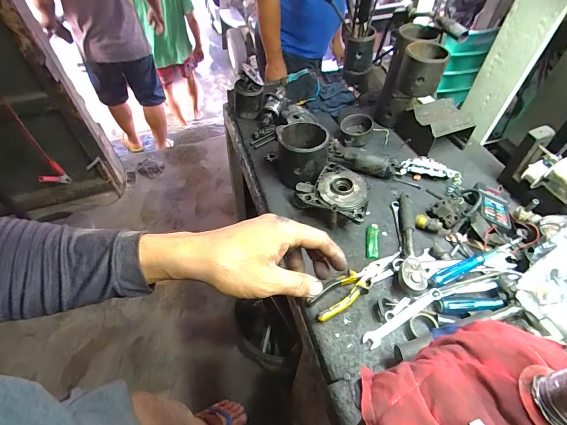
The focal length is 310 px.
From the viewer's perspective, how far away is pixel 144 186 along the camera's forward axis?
1.91 meters

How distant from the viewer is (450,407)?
203 mm

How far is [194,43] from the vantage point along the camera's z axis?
100.02 inches

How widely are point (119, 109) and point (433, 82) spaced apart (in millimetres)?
2118

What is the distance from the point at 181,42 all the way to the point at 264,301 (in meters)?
2.23

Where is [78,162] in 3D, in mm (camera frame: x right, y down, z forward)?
(-1075, -262, 1638)

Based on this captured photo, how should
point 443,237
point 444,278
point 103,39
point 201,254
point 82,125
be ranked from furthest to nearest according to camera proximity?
point 103,39 → point 82,125 → point 443,237 → point 444,278 → point 201,254

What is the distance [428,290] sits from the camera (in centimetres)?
52.6

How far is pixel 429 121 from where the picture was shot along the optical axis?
0.76m

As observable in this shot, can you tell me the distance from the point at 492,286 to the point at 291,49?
111.1cm

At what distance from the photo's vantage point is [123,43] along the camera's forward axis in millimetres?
1633

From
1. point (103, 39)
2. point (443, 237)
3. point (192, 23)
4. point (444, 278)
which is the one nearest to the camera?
point (444, 278)

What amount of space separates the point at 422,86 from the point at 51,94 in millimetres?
1493

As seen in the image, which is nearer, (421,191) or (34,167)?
(421,191)

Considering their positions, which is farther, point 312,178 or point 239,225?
point 312,178

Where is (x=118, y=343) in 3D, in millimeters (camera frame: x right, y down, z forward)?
(-704, 559, 1330)

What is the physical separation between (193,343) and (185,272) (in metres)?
1.24

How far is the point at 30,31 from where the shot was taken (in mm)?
1215

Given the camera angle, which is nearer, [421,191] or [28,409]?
[28,409]

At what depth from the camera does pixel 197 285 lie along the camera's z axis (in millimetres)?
1562

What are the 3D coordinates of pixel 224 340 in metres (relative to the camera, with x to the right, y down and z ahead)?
(-0.259, 0.562, 1.368)

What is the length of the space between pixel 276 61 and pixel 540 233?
1.10m

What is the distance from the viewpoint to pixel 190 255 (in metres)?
0.27
